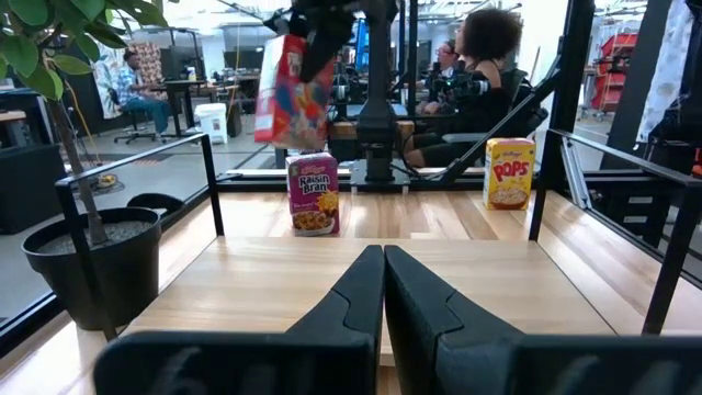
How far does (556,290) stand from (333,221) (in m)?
0.325

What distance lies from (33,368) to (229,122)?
498.6 centimetres

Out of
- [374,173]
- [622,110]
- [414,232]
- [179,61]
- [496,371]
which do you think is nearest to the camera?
[496,371]

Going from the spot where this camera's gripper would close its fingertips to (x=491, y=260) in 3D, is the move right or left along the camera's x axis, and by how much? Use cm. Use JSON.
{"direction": "right", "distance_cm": 14.2}

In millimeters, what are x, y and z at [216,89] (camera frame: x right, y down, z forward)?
(-1740, -1413, 4500)

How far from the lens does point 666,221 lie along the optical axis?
726mm

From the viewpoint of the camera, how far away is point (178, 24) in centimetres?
385.5

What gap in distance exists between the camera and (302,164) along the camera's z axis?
0.525 meters

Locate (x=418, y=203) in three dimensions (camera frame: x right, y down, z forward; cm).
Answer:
(12.5, 0.6, 68.6)

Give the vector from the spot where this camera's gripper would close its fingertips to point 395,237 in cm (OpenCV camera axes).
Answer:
(5.5, 3.8, 44.4)

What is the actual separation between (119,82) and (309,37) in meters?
4.738

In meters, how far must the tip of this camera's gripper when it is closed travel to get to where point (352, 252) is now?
0.311

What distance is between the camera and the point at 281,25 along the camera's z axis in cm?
44.2

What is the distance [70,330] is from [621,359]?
476 mm

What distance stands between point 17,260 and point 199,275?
8.978 ft

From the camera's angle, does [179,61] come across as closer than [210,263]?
No

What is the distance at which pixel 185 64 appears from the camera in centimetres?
415.0

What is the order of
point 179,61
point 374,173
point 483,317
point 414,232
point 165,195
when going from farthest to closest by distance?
point 179,61 > point 374,173 > point 165,195 > point 414,232 > point 483,317

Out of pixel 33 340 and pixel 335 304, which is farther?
pixel 33 340

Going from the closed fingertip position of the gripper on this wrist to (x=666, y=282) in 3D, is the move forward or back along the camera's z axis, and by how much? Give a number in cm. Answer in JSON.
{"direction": "forward", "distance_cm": 17.2}

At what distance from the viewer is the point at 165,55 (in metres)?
4.028

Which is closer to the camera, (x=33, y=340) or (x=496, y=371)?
(x=496, y=371)

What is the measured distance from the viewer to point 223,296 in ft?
1.122

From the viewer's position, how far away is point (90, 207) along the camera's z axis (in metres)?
0.361

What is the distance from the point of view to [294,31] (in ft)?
1.438

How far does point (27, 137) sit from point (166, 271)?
4108mm

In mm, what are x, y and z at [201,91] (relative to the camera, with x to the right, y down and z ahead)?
(-1936, -1386, 4498)
